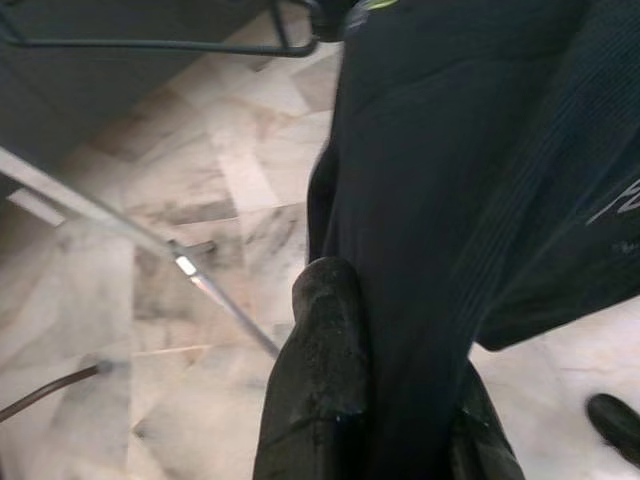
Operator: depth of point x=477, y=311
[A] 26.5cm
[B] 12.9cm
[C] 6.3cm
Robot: [C]
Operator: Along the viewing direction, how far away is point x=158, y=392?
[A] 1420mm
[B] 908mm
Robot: [B]
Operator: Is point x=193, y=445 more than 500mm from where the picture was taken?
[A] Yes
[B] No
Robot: [A]
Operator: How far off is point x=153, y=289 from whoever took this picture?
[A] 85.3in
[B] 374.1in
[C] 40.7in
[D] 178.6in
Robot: [C]
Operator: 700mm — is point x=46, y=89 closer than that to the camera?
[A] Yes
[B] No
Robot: [B]
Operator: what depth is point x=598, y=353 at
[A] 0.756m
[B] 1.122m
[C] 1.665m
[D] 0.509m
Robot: [A]
